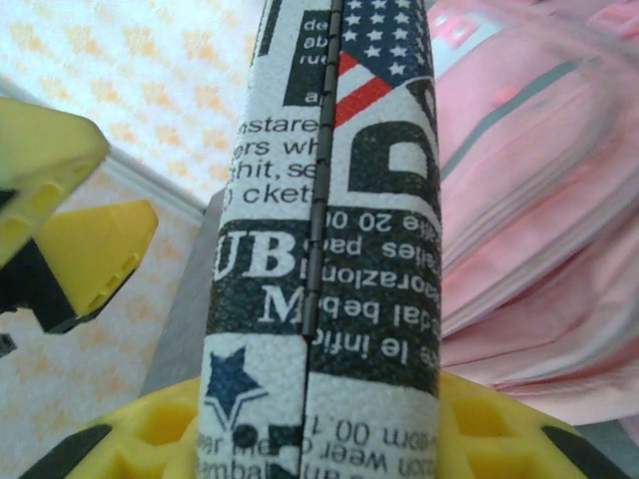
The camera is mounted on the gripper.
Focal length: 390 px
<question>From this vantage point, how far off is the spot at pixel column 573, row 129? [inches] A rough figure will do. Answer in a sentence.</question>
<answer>The range from the camera to the spot at pixel column 573, row 129 is 8 inches.</answer>
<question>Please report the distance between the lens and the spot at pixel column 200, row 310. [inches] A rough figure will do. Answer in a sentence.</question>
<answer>The distance from the camera to the spot at pixel column 200, row 310 is 26 inches.</answer>
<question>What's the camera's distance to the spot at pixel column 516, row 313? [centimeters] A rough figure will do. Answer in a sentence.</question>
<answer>Seen from the camera, the spot at pixel column 516, row 313 lies at a depth of 23 centimeters.</answer>
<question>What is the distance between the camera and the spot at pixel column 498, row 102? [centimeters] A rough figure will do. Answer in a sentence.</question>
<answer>The depth of the spot at pixel column 498, row 102 is 25 centimeters.</answer>
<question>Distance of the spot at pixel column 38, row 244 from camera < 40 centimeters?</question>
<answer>yes</answer>
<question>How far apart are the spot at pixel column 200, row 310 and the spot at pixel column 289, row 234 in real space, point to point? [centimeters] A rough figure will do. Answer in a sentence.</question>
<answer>Taking depth into account, the spot at pixel column 200, row 310 and the spot at pixel column 289, row 234 are 64 centimeters apart.</answer>
